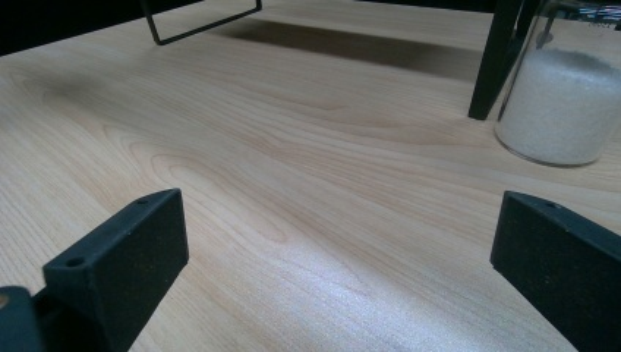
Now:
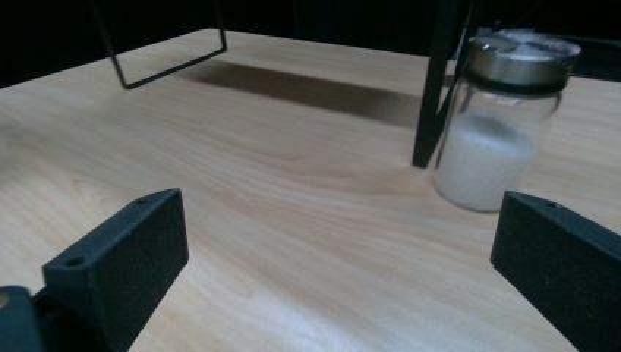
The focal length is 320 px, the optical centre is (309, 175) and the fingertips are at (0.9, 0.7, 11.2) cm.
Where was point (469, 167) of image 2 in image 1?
[547, 109]
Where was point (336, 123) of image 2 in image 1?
[379, 76]
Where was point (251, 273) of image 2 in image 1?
[285, 219]
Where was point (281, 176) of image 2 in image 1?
[319, 125]
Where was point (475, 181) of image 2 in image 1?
[553, 126]
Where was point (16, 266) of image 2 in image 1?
[45, 201]
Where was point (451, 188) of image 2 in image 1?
[520, 137]
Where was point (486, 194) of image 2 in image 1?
[566, 143]
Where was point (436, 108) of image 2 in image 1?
[500, 61]
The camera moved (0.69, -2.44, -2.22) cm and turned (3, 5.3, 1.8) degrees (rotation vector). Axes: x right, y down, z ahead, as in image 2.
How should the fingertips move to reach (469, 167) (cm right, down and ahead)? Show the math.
Same point in image 1: (547, 109)
Lens distortion: small
Corrected for the turn = (547, 109) rotated by (-3, -5.3, -1.8) degrees = (500, 123)
Parallax in y = 123 − 167 = -44 px
Pixels from centre = 123 − 175 = -52 px
Depth = (focal length × move down − pixels from centre × move ahead) ÷ parallax = (320 × (-2.44) − (-52) × (-2.22)) ÷ (-44) = (-780.8 − 115.44) ÷ (-44) = -896.24 ÷ (-44) = 20.4 cm
Right of the camera = (x − centre x) × depth ÷ focal length = (469 − 309) × 20.4 ÷ 320 = 10.2 cm
Down from the camera = (y − centre y) × depth ÷ focal length = (167 − 175) × 20.4 ÷ 320 = -0.5 cm
From the fingertips = (right, down, depth) − fingertips = (10.2, -0.5, 20.4) − (0.9, 0.7, 11.2) = (9.3, -1.2, 9.2) cm
Between the fingers? no
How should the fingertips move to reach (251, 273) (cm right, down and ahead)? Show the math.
Same point in image 1: (285, 219)
Lens distortion: small
Corrected for the turn = (285, 219) rotated by (-3, -5.3, -1.8) degrees = (256, 238)
Parallax in y = 238 − 273 = -35 px
Pixels from centre = 238 − 175 = 63 px
Depth = (focal length × move down − pixels from centre × move ahead) ÷ parallax = (320 × (-2.44) − 63 × (-2.22)) ÷ (-35) = (-780.8 − (-139.86)) ÷ (-35) = -640.94 ÷ (-35) = 18.3 cm
Right of the camera = (x − centre x) × depth ÷ focal length = (251 − 309) × 18.3 ÷ 320 = -3.3 cm
Down from the camera = (y − centre y) × depth ÷ focal length = (273 − 175) × 18.3 ÷ 320 = 5.6 cm
From the fingertips = (right, down, depth) − fingertips = (-3.3, 5.6, 18.3) − (0.9, 0.7, 11.2) = (-4.2, 4.9, 7.1) cm
Between the fingers? no
